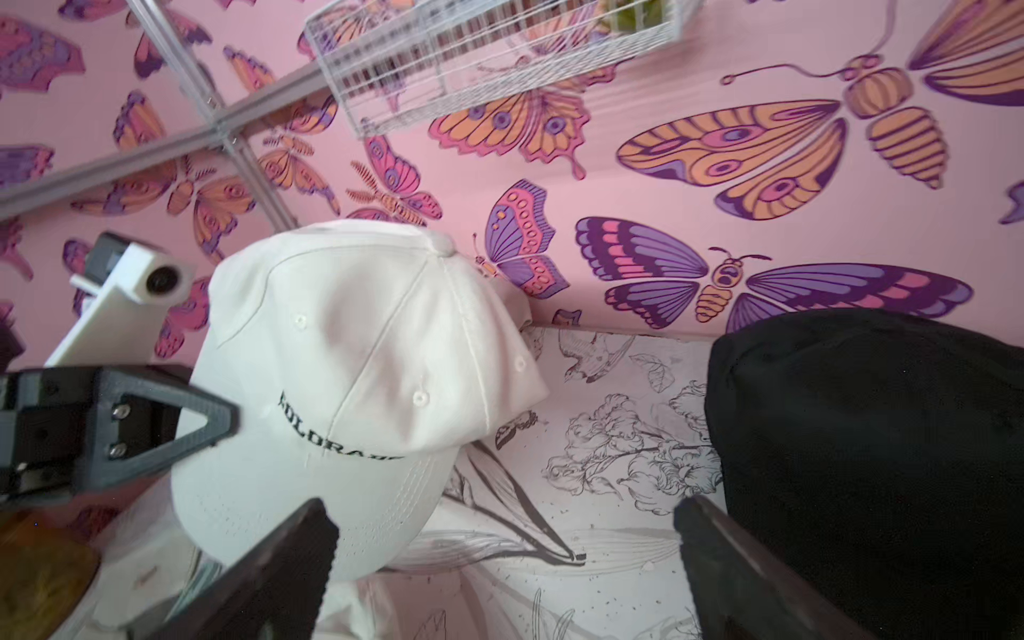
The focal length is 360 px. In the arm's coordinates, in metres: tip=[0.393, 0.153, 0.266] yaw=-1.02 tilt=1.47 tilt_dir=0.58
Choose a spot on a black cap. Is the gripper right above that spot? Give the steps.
Black cap: pixel (859, 443)
Going straight down, the gripper lands: below the picture
Gap right in the picture ≈ 0.179 m
Gap up in the picture ≈ 0.091 m
Picture right, in the arm's axes = (cos(yaw), sin(yaw)) = (cos(-1.02), sin(-1.02)) = (0.523, -0.852)
Picture up, in the arm's axes = (-sin(yaw), cos(yaw)) = (0.852, 0.523)
Move = gap right × picture right + gap up × picture up = 0.179 × (0.523, -0.852) + 0.091 × (0.852, 0.523) = (0.171, -0.105) m
Target = tip + move = (0.393, 0.153) + (0.171, -0.105) = (0.564, 0.048) m
Distance to move = √(0.171² + (-0.105)²) = 0.201 m
Lined up (within 0.02 m)? 0.201 ≥ 0.02, so no
